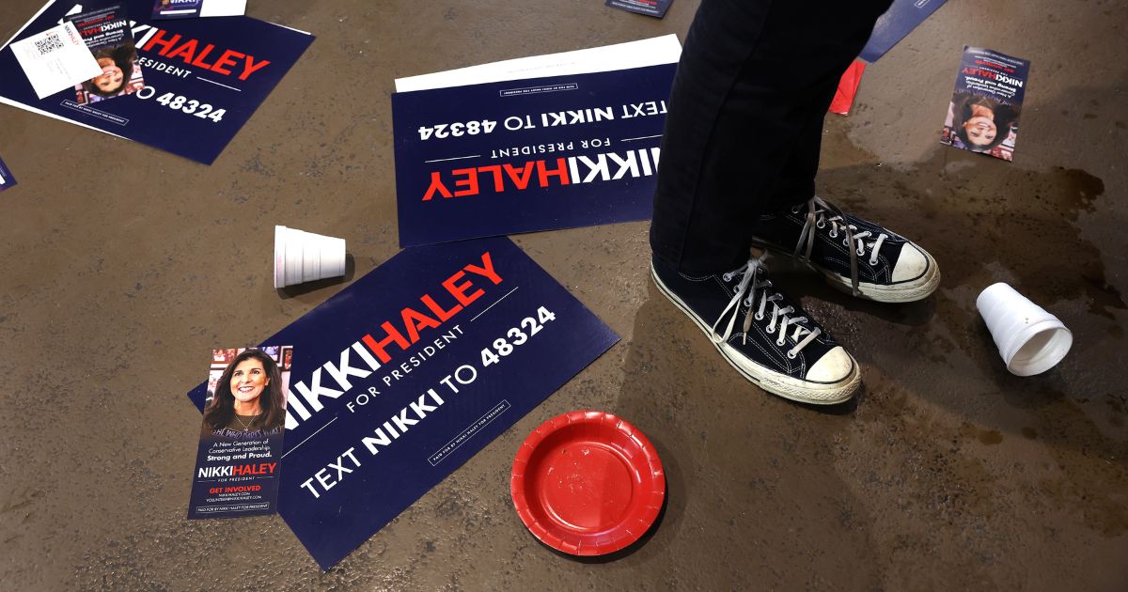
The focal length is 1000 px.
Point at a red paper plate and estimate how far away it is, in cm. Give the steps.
Position in the image: (587, 483)
Edge pixels: (512, 475), (665, 491)
Apparent size = √((665 − 512)² + (491 − 475)²) = 154 px
Actual size ≈ 15.9 cm
Depth = focal length × actual size ÷ apparent size = 1000 × 15.9 ÷ 154 = 103.2 cm
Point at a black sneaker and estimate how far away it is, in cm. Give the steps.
Position in the image: (763, 332)
Edge pixels: (653, 259), (852, 395)
Apparent size = √((852 − 653)² + (395 − 259)²) = 241 px
Actual size ≈ 26.3 cm
Depth = focal length × actual size ÷ apparent size = 1000 × 26.3 ÷ 241 = 109.1 cm
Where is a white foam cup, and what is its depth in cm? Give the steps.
Position in the image: (1023, 331)
Edge pixels: (983, 289), (1056, 365)
Apparent size = √((1056 − 983)² + (365 − 289)²) = 105 px
Actual size ≈ 11.3 cm
Depth = focal length × actual size ÷ apparent size = 1000 × 11.3 ÷ 105 = 107.6 cm
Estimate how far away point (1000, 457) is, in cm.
105.4
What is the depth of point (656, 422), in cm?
108.2
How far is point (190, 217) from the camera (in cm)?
126.9
